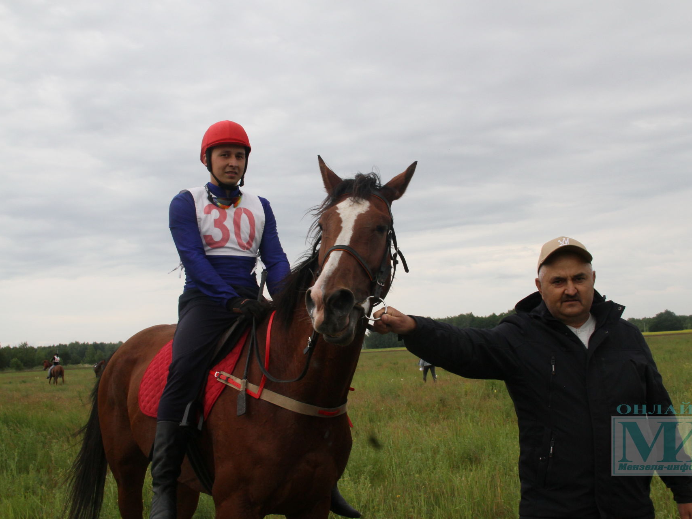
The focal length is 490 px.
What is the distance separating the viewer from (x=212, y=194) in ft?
12.6

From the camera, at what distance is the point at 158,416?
3193 mm

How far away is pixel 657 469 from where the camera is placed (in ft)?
8.42

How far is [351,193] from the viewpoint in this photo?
9.63 feet

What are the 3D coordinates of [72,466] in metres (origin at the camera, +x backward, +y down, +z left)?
(-5.14, 2.14, 2.82)

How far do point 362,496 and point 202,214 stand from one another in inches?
126

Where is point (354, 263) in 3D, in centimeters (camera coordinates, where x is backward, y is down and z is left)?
(-251, 2, -4)

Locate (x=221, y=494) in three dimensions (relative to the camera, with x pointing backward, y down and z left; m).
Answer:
(-2.84, 1.36, 0.72)

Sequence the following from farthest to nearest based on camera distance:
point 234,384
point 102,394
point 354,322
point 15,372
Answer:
point 15,372
point 102,394
point 234,384
point 354,322

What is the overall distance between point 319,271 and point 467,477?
11.7 feet

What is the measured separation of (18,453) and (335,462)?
6502mm

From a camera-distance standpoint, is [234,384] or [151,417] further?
[151,417]

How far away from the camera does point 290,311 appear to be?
124 inches

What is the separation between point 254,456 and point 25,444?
669cm

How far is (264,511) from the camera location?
9.27 ft

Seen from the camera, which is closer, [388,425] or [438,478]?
[438,478]

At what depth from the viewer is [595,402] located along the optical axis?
245 cm

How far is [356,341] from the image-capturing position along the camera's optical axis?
2.85 m

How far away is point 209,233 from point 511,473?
3949 mm

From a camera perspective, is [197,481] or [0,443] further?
[0,443]

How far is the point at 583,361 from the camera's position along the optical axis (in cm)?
257

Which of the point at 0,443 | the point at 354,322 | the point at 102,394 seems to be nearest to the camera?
the point at 354,322

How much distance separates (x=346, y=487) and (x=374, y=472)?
2.65 ft
